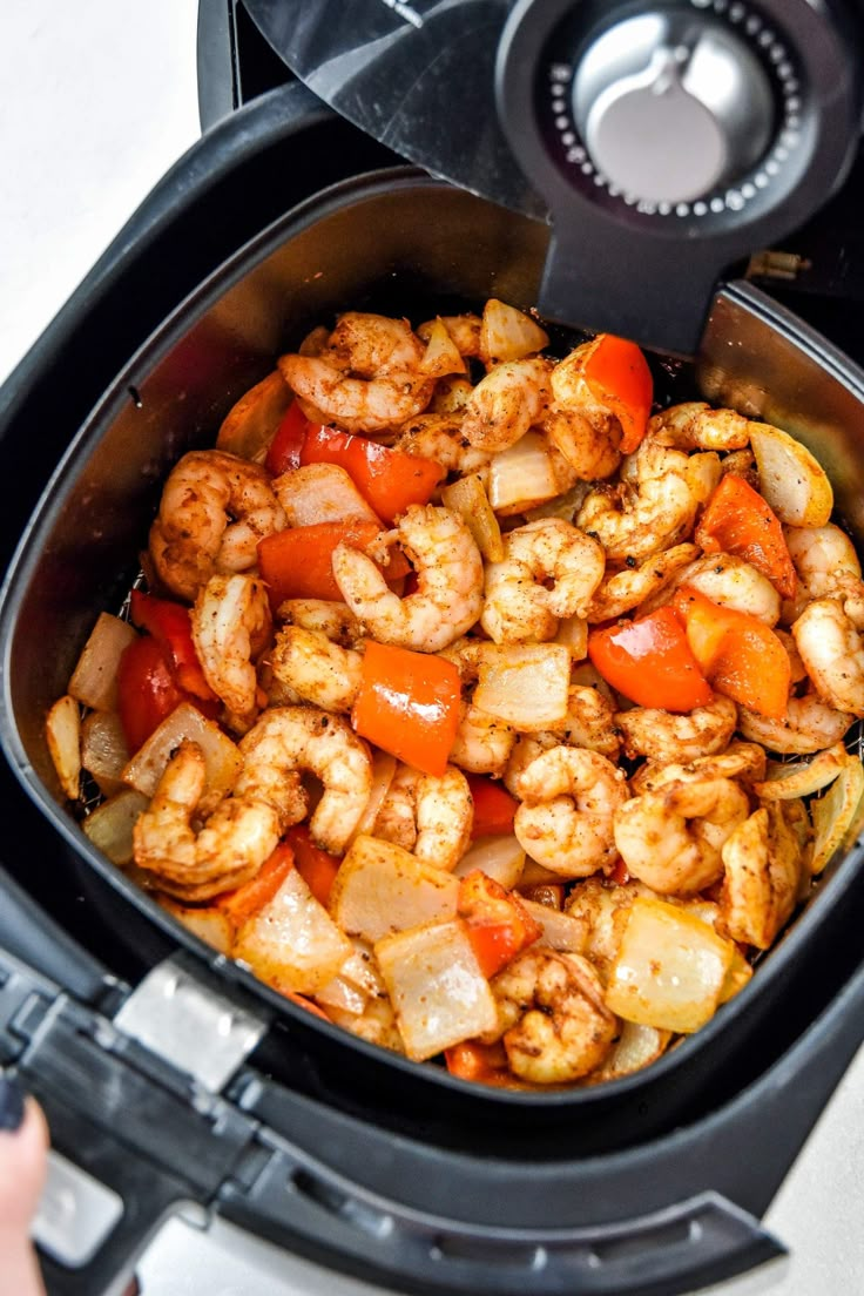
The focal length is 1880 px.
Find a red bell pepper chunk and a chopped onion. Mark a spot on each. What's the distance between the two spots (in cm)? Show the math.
Red bell pepper chunk: pixel (315, 559), depth ≈ 50.3 cm
Chopped onion: pixel (436, 986), depth ≈ 45.7 cm
Offset in the image plane ≈ 11.1 cm
Depth offset = 50.3 - 45.7 = 4.6 cm
Straight-line distance = √(offset in the image plane² + depth offset²) = √(11.1² + 4.6²) = 12.0 cm
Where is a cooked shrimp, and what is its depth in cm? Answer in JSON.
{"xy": [204, 845], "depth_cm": 45.0}
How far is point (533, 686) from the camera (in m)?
0.49
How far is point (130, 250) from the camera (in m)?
0.46
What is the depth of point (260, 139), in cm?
46.5
